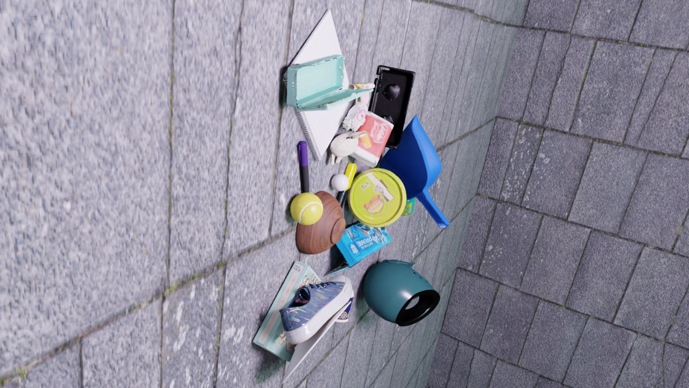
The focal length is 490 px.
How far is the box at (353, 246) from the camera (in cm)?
133.5
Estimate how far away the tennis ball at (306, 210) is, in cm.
99.0
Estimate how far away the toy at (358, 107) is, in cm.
108.6
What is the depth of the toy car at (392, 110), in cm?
122.4
